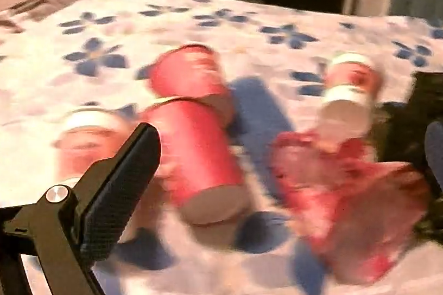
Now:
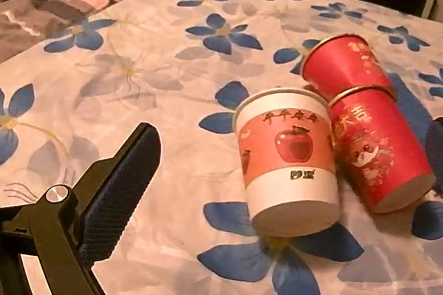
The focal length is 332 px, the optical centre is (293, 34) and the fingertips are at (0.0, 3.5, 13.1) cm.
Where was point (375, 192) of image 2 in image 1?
[175, 203]
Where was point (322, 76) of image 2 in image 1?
[160, 89]
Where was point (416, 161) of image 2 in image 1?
[213, 173]
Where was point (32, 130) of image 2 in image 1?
out of view
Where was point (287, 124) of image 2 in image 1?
[79, 139]
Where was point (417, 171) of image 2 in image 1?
[212, 183]
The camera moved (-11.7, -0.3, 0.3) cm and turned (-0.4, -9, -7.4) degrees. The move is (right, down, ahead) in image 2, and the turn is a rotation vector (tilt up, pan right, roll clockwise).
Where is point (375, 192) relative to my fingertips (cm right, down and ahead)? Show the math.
Same point in image 1: (175, 203)
Lens distortion: too large to triangulate
Estimated depth: about 19.8 cm
Right of the camera: about 5.4 cm
Down from the camera: about 10.5 cm
From the fingertips = (right, down, depth) - fingertips = (5.4, 10.5, 19.8) - (0.0, 3.5, 13.1) = (5.4, 7.0, 6.7) cm
Between the fingers? no
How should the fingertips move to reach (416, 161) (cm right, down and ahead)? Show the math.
Same point in image 1: (213, 173)
Lens distortion: too large to triangulate
Estimated depth: about 20.0 cm
Right of the camera: about 8.3 cm
Down from the camera: about 8.5 cm
From the fingertips = (right, down, depth) - fingertips = (8.3, 8.5, 20.0) - (0.0, 3.5, 13.1) = (8.3, 5.0, 6.9) cm
Between the fingers? no
